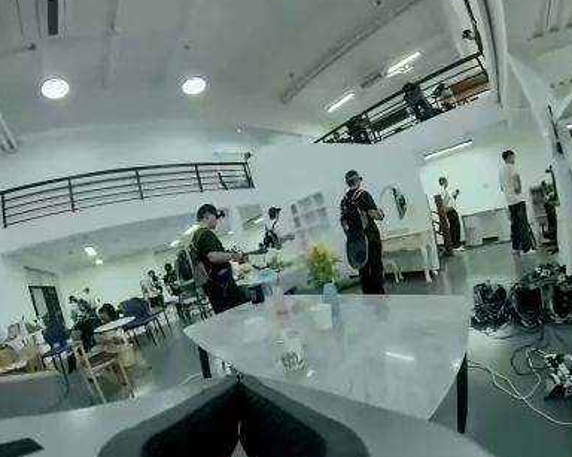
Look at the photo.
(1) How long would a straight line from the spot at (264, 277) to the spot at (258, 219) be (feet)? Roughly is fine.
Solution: Measured point to point, the spot at (264, 277) and the spot at (258, 219) are 13 feet apart.
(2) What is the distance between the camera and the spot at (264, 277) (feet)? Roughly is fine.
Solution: The camera depth at the spot at (264, 277) is 8 feet.
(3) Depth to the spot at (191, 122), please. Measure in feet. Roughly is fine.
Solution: By my estimate, the spot at (191, 122) is 17 feet from the camera.
